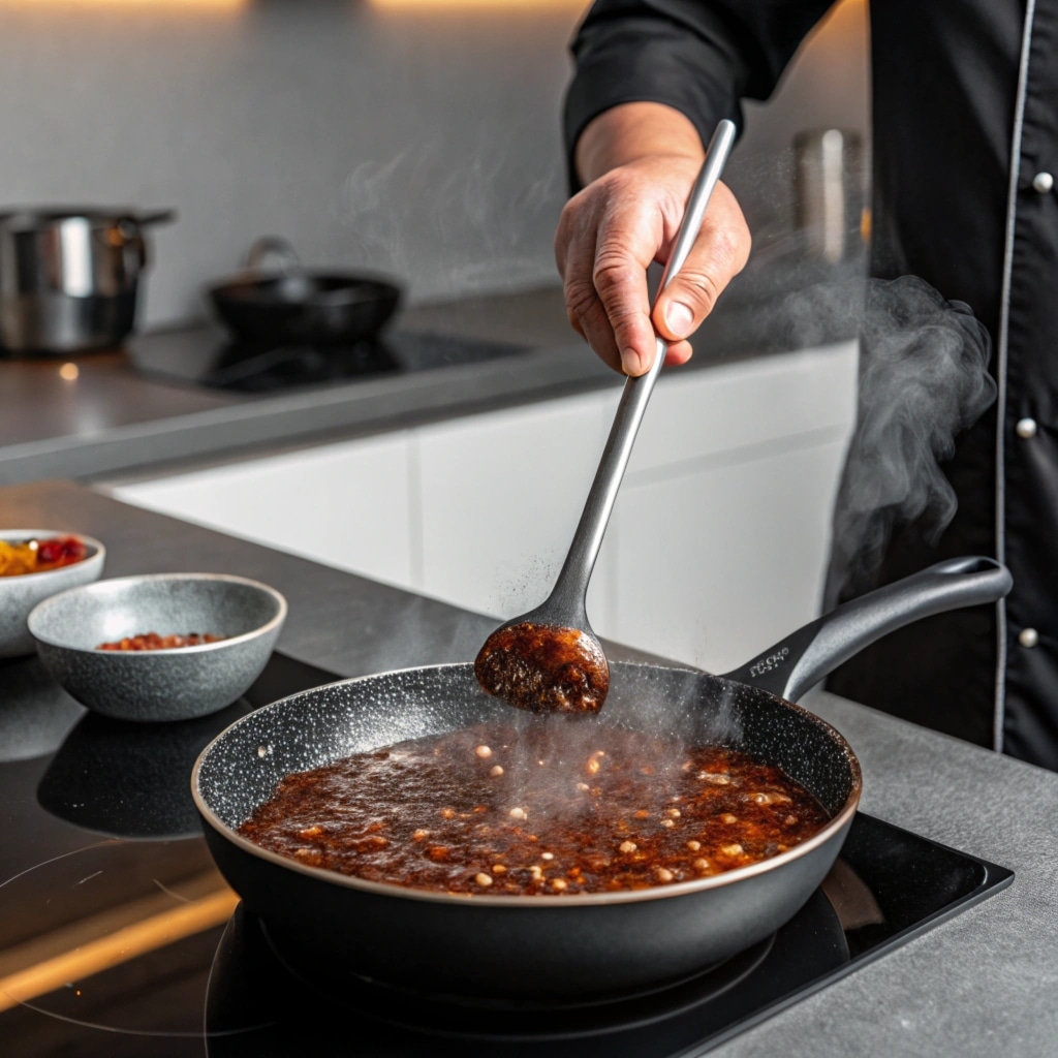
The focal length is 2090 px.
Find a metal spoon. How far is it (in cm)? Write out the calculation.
Location: (559, 624)
Endpoints: (529, 709), (728, 121)
Apparent size = sqrt((728 - 529)**2 + (709 - 121)**2) = 621 px
Physical size ~ 28.6 cm
Distance = focal length * physical size / apparent size = 2090 * 28.6 / 621 = 96.3 cm
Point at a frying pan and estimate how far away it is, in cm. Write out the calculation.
Location: (560, 926)
Endpoints: (249, 900), (1004, 589)
Apparent size = sqrt((1004 - 249)**2 + (900 - 589)**2) = 817 px
Physical size ~ 31.0 cm
Distance = focal length * physical size / apparent size = 2090 * 31.0 / 817 = 79.3 cm
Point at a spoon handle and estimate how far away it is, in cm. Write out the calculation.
Location: (635, 394)
Endpoints: (568, 605), (724, 119)
Apparent size = sqrt((724 - 568)**2 + (605 - 119)**2) = 510 px
Physical size ~ 23.6 cm
Distance = focal length * physical size / apparent size = 2090 * 23.6 / 510 = 96.7 cm
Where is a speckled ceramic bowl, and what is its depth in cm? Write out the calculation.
Location: (160, 668)
Endpoints: (37, 652), (278, 632)
Apparent size = sqrt((278 - 37)**2 + (652 - 632)**2) = 242 px
Physical size ~ 12.0 cm
Distance = focal length * physical size / apparent size = 2090 * 12.0 / 242 = 103.6 cm
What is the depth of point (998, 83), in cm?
123.5
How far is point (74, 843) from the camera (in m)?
0.918
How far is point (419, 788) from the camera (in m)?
0.922
